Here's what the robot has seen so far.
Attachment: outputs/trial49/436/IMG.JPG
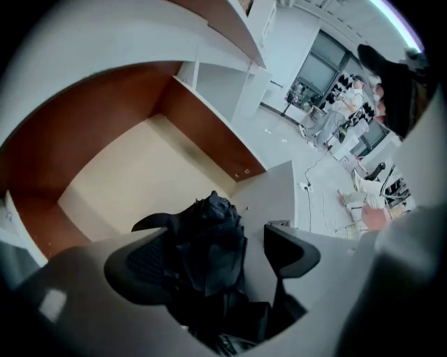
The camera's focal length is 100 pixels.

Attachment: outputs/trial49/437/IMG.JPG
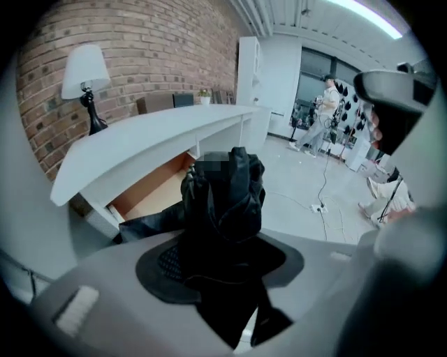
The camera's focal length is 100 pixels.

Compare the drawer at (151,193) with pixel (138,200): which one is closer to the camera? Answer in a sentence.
Pixel (138,200) sits closer.
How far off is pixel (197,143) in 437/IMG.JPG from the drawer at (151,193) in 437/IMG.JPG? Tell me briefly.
231mm or so.
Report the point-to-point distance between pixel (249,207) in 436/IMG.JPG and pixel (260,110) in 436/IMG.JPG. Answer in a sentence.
I'd say 2575mm.
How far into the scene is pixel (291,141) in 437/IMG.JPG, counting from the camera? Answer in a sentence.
That's 2527mm.
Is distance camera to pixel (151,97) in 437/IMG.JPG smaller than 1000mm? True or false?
true
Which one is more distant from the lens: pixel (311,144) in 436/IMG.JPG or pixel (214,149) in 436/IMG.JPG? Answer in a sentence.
It would be pixel (311,144) in 436/IMG.JPG.
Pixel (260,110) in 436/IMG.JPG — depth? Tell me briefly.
2060mm from the camera.
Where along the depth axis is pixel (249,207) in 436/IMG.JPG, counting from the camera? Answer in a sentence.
That's 181mm.
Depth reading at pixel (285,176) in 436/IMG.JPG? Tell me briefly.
171mm.
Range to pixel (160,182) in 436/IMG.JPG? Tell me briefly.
Roughly 165mm from the viewpoint.
